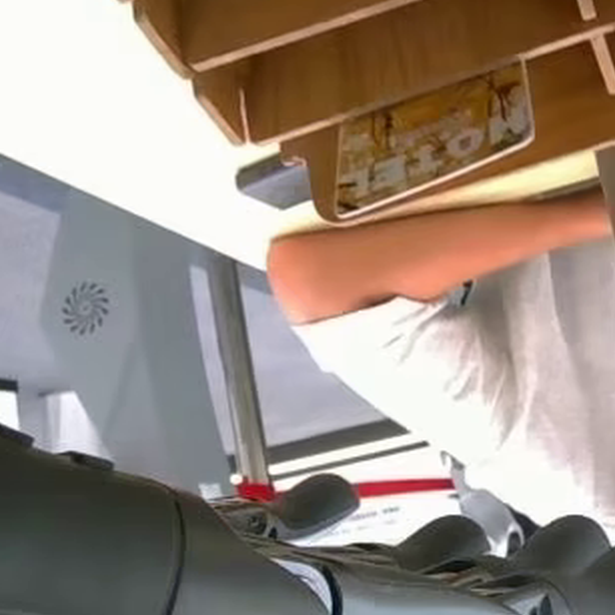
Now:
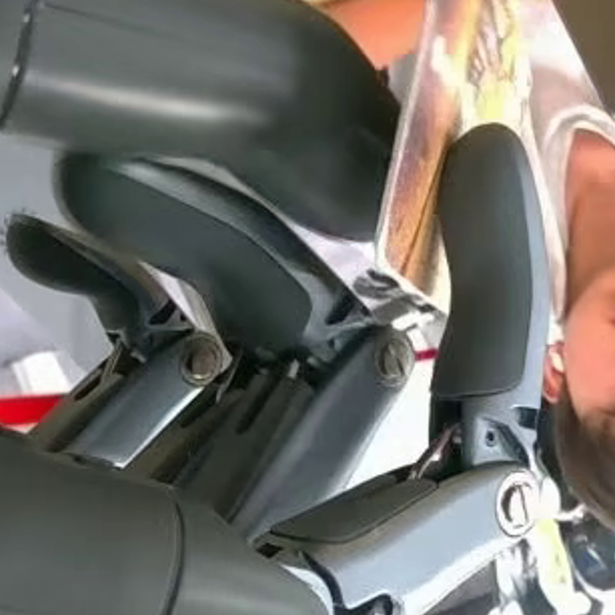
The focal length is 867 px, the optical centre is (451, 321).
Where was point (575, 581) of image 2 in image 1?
out of view
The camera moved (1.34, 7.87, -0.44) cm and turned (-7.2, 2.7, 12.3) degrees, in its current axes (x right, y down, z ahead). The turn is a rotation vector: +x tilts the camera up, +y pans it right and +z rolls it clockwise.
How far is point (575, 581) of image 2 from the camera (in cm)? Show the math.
Match in image 1: out of view, so can't triangulate
Depth ≈ 201.5 cm
